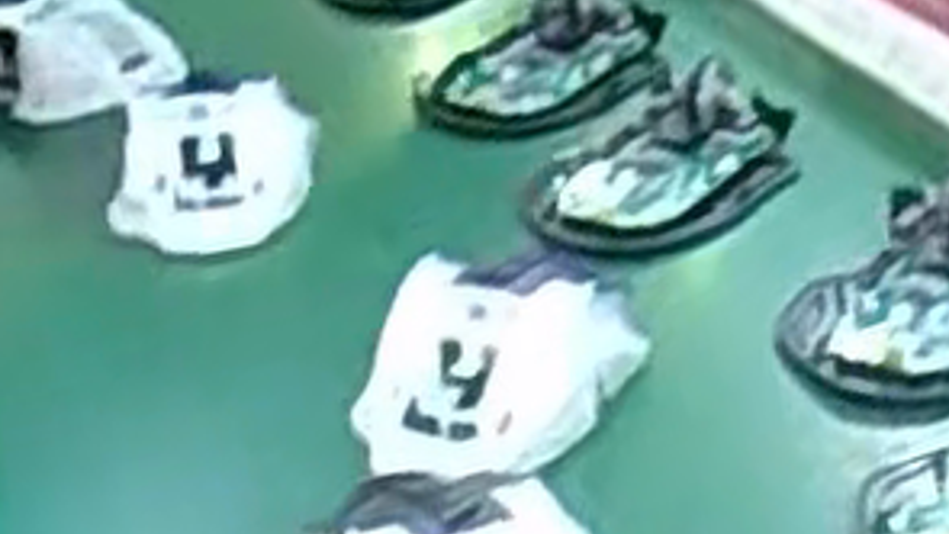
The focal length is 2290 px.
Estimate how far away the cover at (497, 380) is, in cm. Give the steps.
Endpoints: (369, 363), (644, 362)
Real size ≈ 8.1 cm
Size in pixels = √((644 - 369)² + (363 - 362)²) = 275 px
Distance from the camera = focal length × real size / size in pixels = 2290 × 8.1 / 275 = 67.5 cm
